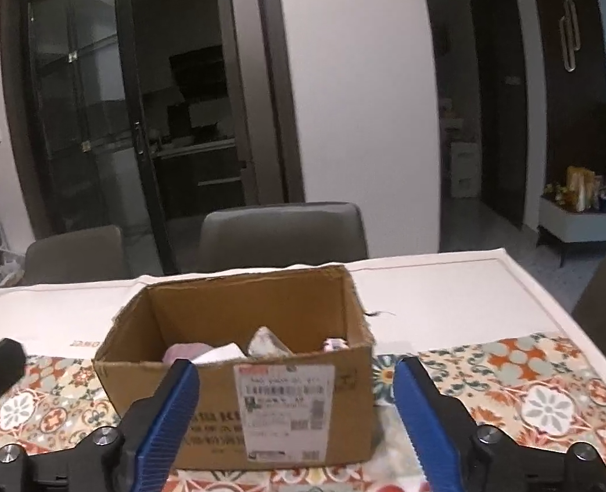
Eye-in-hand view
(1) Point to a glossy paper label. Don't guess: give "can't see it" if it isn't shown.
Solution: column 284, row 409
